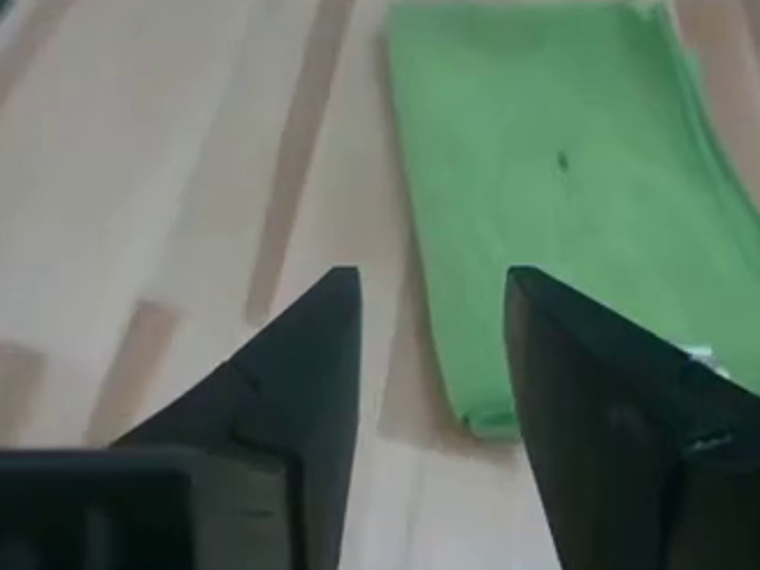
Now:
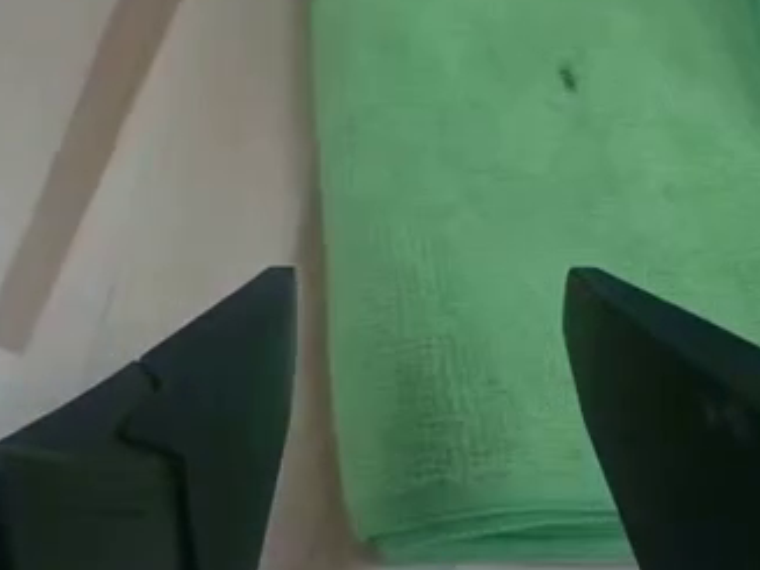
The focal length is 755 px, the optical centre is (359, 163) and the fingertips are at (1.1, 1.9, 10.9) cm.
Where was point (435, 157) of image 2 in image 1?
[482, 213]
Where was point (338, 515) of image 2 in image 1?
[445, 407]
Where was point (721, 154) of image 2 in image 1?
[665, 203]
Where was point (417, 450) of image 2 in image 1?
[491, 372]
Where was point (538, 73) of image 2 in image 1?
[543, 160]
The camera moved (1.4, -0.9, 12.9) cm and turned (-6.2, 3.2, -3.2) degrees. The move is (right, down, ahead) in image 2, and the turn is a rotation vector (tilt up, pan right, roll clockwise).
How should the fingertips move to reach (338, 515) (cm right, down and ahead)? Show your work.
Same point in image 1: (445, 407)
Lens distortion: small
Without the rotation = (445, 407) rotated by (6.2, -3.2, 3.2) degrees = (390, 322)
Parallax in y = 322 − 515 = -193 px
Pixels from centre = 322 − 163 = 159 px
Depth = (focal length × move down − pixels from centre × move ahead) / parallax = (755 × (-0.9) − 159 × 12.9) / (-193) = (-679.5 − 2051.1) / (-193) = -2730.6 / (-193) = 14.1 cm
Right of the camera = (x − centre x) × depth / focal length = (338 − 359) × 14.1 / 755 = -0.4 cm
Down from the camera = (y − centre y) × depth / focal length = (515 − 163) × 14.1 / 755 = 6.6 cm
Offset = (right, down, depth) − fingertips = (-0.4, 6.6, 14.1) − (1.1, 1.9, 10.9) = (-1.5, 4.7, 3.2) cm
Between the fingers? no
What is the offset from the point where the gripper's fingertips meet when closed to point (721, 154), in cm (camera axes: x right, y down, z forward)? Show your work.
Same point in image 1: (665, 203)
Lens distortion: small
Without the rotation = (665, 203) rotated by (6.2, -3.2, 3.2) degrees = (616, 137)
Parallax in x = 616 − 721 = -105 px
Pixels from centre = 616 − 359 = 257 px
Depth = (focal length × move right − pixels from centre × move ahead) / parallax = (755 × 1.4 − 257 × 12.9) / (-105) = (1057 − 3315.3) / (-105) = -2258.3 / (-105) = 21.5 cm
Right of the camera = (x − centre x) × depth / focal length = (721 − 359) × 21.5 / 755 = 10.3 cm
Down from the camera = (y − centre y) × depth / focal length = (154 − 163) × 21.5 / 755 = -0.3 cm
Offset = (right, down, depth) − fingertips = (10.3, -0.3, 21.5) − (1.1, 1.9, 10.9) = (9.2, -2.2, 10.6) cm
Between the fingers? no
